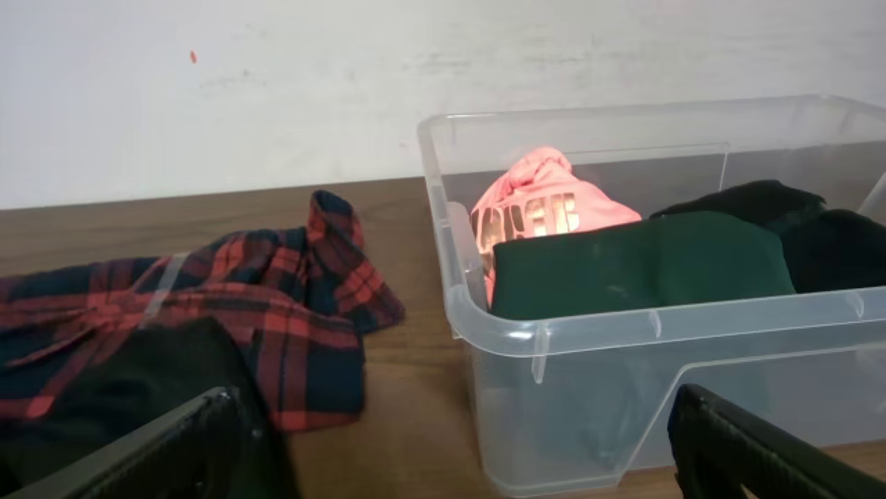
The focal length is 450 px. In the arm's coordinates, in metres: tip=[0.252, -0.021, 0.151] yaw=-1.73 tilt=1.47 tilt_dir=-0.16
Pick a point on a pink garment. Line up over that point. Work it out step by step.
Pink garment: pixel (536, 203)
Going straight down, the gripper lands: below the image
Error right in the image ≈ 0.073 m
Error up in the image ≈ 0.271 m
Image right, in the arm's axes = (cos(yaw), sin(yaw)) = (cos(-1.73), sin(-1.73)) = (-0.159, -0.987)
Image up, in the arm's axes = (-sin(yaw), cos(yaw)) = (0.987, -0.159)
Move = error right * image right + error up * image up = 0.073 * (-0.159, -0.987) + 0.271 * (0.987, -0.159) = (0.256, -0.115) m
Goal = tip + move = (0.252, -0.021) + (0.256, -0.115) = (0.508, -0.136) m
Distance to move = sqrt(0.256^2 + (-0.115)^2) = 0.281 m
Lined up before moving (within 0.02 m)? 0.281 >= 0.02, so no
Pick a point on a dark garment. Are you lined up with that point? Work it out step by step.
Dark garment: pixel (684, 258)
Going straight down, the gripper lands: below the image
Error right in the image ≈ 0.146 m
Error up in the image ≈ 0.168 m
Image right, in the arm's axes = (cos(yaw), sin(yaw)) = (cos(-1.73), sin(-1.73)) = (-0.159, -0.987)
Image up, in the arm's axes = (-sin(yaw), cos(yaw)) = (0.987, -0.159)
Move = error right * image right + error up * image up = 0.146 * (-0.159, -0.987) + 0.168 * (0.987, -0.159) = (0.143, -0.171) m
Goal = tip + move = (0.252, -0.021) + (0.143, -0.171) = (0.395, -0.192) m
Distance to move = sqrt(0.143^2 + (-0.171)^2) = 0.223 m
Lined up (within 0.02 m)? 0.223 >= 0.02, so no
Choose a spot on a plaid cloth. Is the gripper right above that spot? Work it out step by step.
Plaid cloth: pixel (287, 284)
Going straight down, the gripper lands: below the image
Error right in the image ≈ -0.120 m
Error up in the image ≈ 0.209 m
Image right, in the arm's axes = (cos(yaw), sin(yaw)) = (cos(-1.73), sin(-1.73)) = (-0.159, -0.987)
Image up, in the arm's axes = (-sin(yaw), cos(yaw)) = (0.987, -0.159)
Move = error right * image right + error up * image up = -0.120 * (-0.159, -0.987) + 0.209 * (0.987, -0.159) = (0.225, 0.085) m
Goal = tip + move = (0.252, -0.021) + (0.225, 0.085) = (0.477, 0.064) m
Distance to move = sqrt(0.225^2 + 0.085^2) = 0.241 m
Lined up (within 0.02 m)? 0.241 >= 0.02, so no
